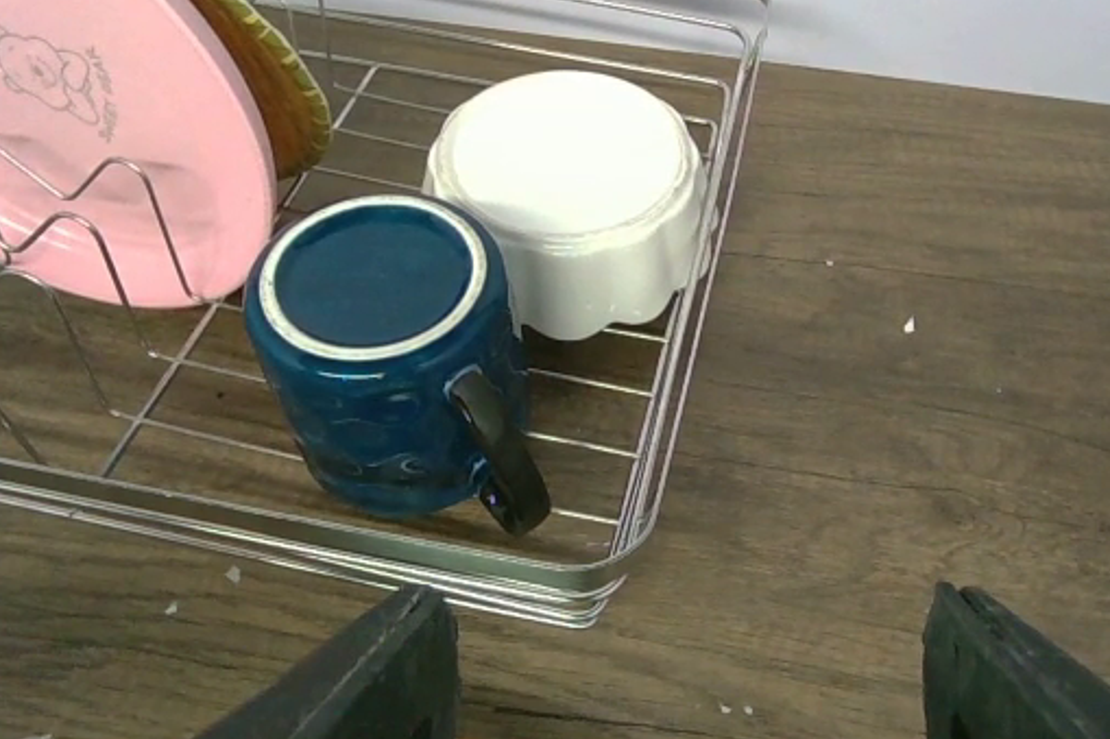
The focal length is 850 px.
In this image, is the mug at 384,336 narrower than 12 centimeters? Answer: Yes.
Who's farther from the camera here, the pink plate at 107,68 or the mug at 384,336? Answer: My answer is the pink plate.
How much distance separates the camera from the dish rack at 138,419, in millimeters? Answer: Roughly 357 millimeters from the viewpoint.
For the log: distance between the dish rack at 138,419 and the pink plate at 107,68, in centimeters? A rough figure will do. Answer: Close to 14 centimeters.
